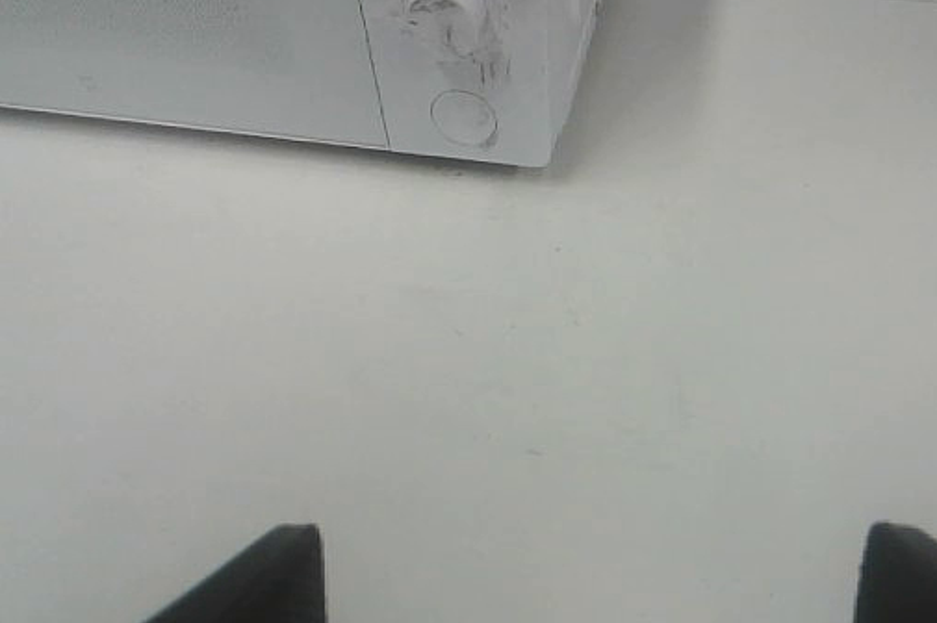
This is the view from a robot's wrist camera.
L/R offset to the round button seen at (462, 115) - Left 2.4 in.
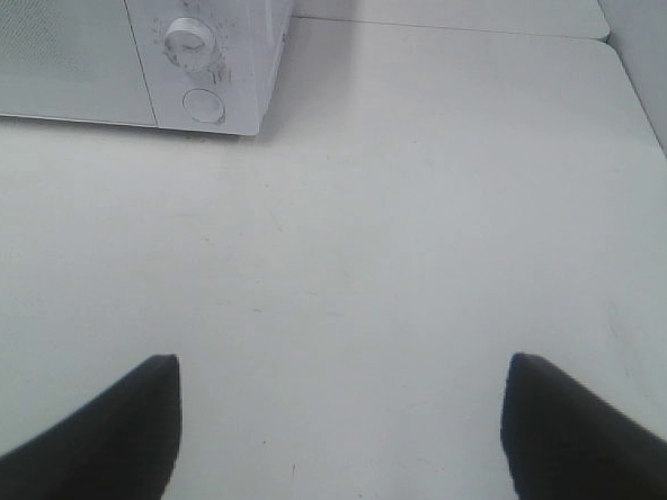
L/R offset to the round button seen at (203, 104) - Left 4.5 in.
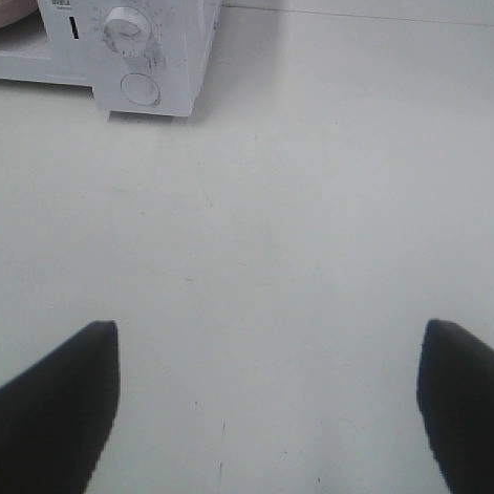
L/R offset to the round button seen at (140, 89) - Left 4.5 in.
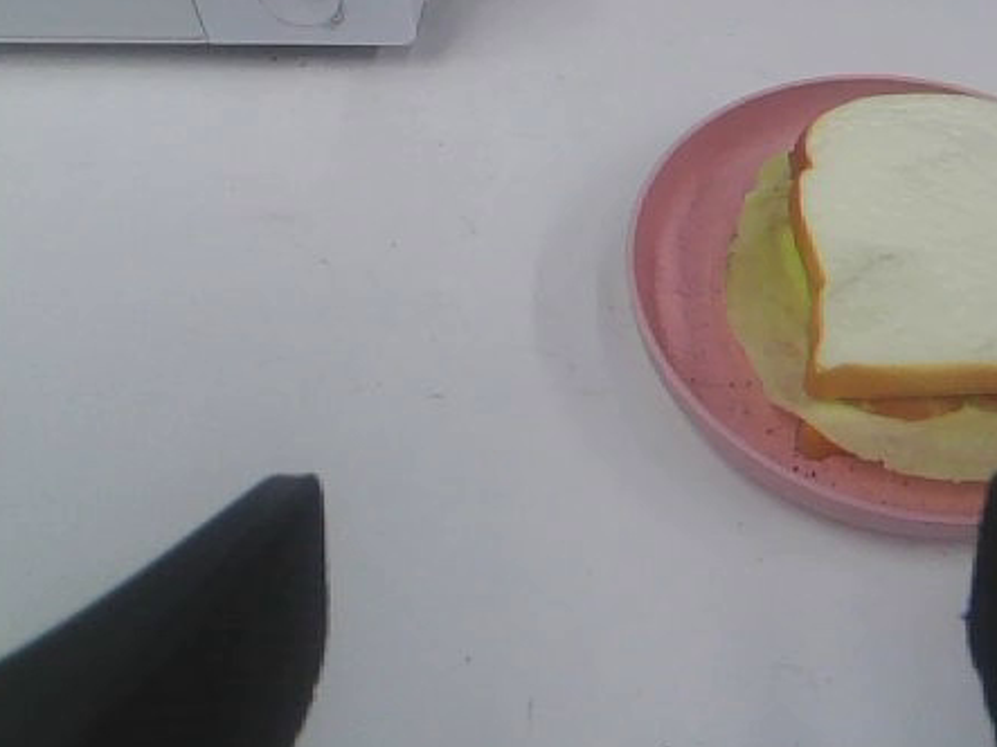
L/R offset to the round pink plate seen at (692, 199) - Right 0.9 in.
